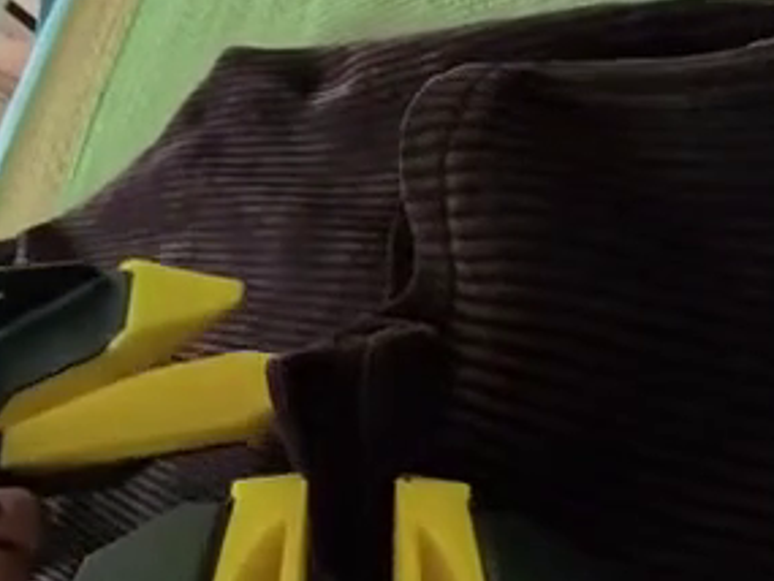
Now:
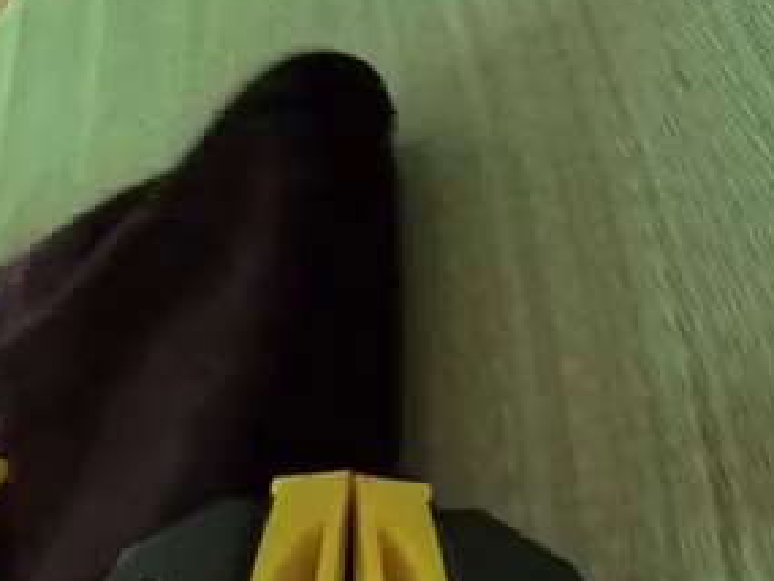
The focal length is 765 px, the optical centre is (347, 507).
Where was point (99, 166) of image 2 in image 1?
out of view
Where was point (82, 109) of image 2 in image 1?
out of view
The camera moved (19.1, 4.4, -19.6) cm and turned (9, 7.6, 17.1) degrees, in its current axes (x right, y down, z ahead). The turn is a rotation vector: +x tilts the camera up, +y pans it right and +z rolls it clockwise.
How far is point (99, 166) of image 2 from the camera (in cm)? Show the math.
Same point in image 1: out of view, so can't triangulate
Estimated depth ≈ 53.4 cm
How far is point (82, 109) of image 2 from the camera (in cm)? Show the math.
Same point in image 1: out of view, so can't triangulate
Estimated depth ≈ 58.0 cm
